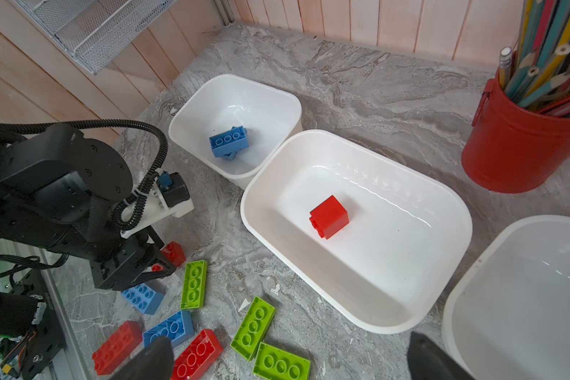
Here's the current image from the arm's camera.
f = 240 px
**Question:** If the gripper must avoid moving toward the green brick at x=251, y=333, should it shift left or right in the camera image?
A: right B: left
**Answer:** A: right

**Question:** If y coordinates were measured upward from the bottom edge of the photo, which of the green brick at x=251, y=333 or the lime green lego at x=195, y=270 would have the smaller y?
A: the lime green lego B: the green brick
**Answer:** B: the green brick

